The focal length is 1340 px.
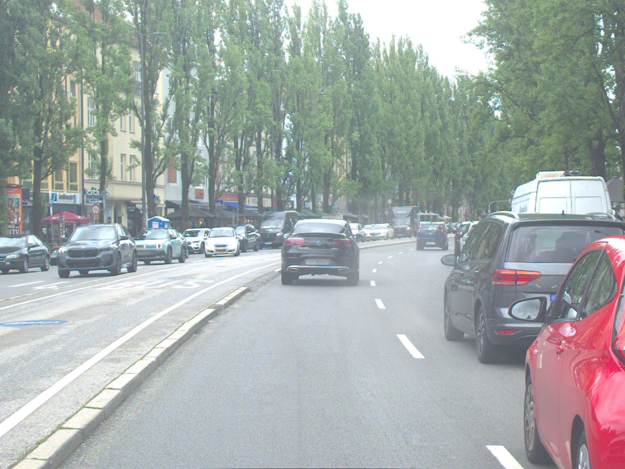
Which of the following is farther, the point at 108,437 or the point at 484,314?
the point at 484,314

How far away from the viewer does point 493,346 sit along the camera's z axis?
45.9ft

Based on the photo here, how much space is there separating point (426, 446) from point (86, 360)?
5.30m

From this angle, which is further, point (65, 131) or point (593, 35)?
point (65, 131)

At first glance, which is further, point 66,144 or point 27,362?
point 66,144

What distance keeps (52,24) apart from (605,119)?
34.1 m

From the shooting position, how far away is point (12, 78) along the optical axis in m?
68.8

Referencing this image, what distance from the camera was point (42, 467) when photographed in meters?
7.62

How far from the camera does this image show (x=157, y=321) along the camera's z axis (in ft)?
60.6

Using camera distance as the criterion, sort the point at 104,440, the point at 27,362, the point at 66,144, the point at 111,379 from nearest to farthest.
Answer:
the point at 104,440 → the point at 111,379 → the point at 27,362 → the point at 66,144

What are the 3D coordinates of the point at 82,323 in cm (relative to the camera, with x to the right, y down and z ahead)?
(-317, 121, 1843)

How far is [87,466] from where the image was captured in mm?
8071

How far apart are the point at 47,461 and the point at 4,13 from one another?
61100 millimetres

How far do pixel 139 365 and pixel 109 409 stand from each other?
2839mm

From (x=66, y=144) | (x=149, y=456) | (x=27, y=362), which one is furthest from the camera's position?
(x=66, y=144)

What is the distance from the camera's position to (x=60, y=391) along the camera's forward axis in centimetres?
1090

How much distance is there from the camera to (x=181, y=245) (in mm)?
55906

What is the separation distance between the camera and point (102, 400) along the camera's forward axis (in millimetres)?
10517

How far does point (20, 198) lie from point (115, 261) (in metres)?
29.1

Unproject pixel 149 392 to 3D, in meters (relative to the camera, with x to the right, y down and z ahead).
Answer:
(-1.41, 1.36, 11.58)

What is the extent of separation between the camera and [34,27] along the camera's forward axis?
222 feet

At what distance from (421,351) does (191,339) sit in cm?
275

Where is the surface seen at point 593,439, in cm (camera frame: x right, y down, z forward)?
(128, 93, 610)
